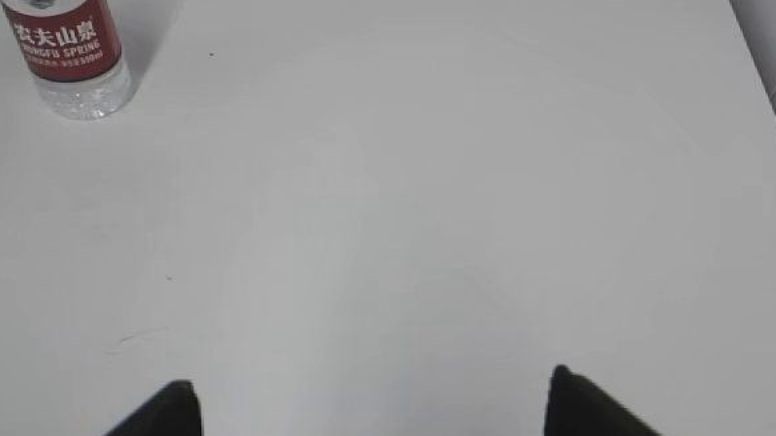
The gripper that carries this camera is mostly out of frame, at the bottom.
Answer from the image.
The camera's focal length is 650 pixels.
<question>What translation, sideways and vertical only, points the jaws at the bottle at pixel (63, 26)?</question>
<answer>Just 18.6 centimetres left and 4.8 centimetres up.</answer>
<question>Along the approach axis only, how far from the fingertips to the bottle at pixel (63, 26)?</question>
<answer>The bottle at pixel (63, 26) is 34.1 centimetres ahead.</answer>
